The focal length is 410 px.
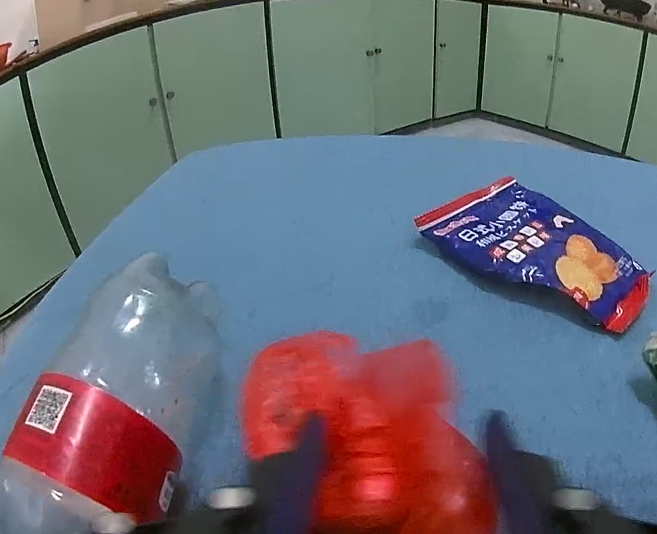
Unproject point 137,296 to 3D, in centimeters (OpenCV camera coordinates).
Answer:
(-7.0, 0.8, 13.8)

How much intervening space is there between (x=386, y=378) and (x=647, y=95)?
83.34 inches

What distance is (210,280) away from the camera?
23.9 cm

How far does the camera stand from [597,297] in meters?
0.17

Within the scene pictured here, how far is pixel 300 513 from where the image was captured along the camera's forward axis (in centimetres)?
7.5

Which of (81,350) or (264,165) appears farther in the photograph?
(264,165)

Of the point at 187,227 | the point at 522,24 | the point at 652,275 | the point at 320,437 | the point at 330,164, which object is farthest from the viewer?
the point at 522,24

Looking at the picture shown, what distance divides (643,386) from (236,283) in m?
0.22

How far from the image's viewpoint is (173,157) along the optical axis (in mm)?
1345

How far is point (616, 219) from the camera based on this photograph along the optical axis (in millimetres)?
245

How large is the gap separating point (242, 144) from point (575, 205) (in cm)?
34.4

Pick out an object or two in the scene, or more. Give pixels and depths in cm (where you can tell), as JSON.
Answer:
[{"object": "clear bottle", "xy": [116, 393]}, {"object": "red bag", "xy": [376, 460], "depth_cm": 9.2}]

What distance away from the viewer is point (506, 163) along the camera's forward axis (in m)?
0.34

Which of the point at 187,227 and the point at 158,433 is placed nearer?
the point at 158,433

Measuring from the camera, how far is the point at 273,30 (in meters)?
1.34

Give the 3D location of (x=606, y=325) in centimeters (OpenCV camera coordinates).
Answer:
(13.0, 2.5, 16.0)

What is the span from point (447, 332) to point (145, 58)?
4.455 ft

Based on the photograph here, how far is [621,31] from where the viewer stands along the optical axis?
53.12 inches
